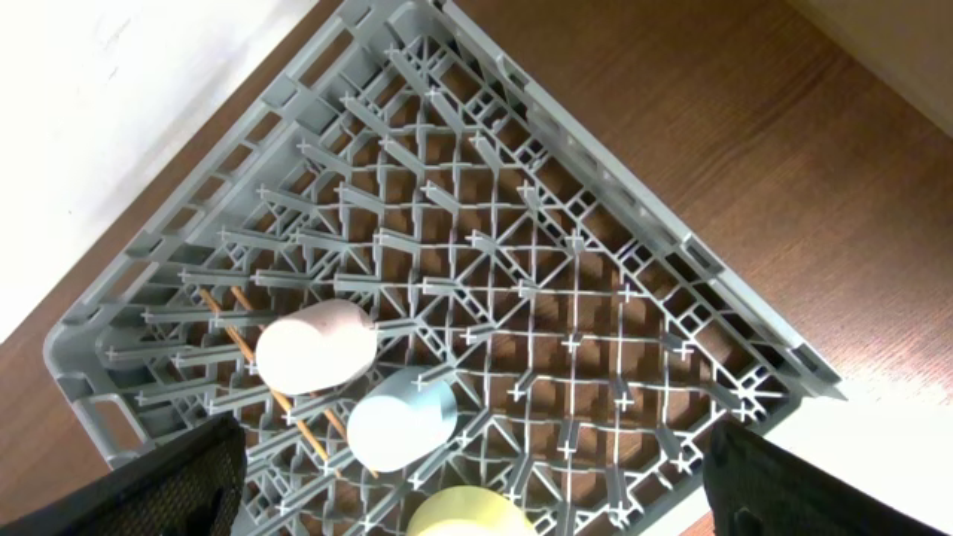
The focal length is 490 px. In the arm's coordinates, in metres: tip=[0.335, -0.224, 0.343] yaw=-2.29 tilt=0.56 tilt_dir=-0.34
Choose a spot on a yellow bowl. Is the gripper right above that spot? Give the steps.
Yellow bowl: pixel (465, 512)
Going straight down, the gripper lands at: (562, 339)
Error right in the picture ~ -0.069 m
Error up in the picture ~ -0.129 m
Picture right, in the arm's axes = (cos(yaw), sin(yaw)) = (cos(-2.29), sin(-2.29)) = (-0.659, -0.752)
Picture up, in the arm's axes = (-sin(yaw), cos(yaw)) = (0.752, -0.659)
Move = error right * picture right + error up * picture up = -0.069 * (-0.659, -0.752) + (-0.129) * (0.752, -0.659) = (-0.052, 0.137) m
Goal = tip + move = (0.335, -0.224) + (-0.052, 0.137) = (0.283, -0.087) m
Length of the move = sqrt((-0.052)**2 + 0.137**2) = 0.147 m
Lined up (within 0.02 m)? 0.147 >= 0.02, so no
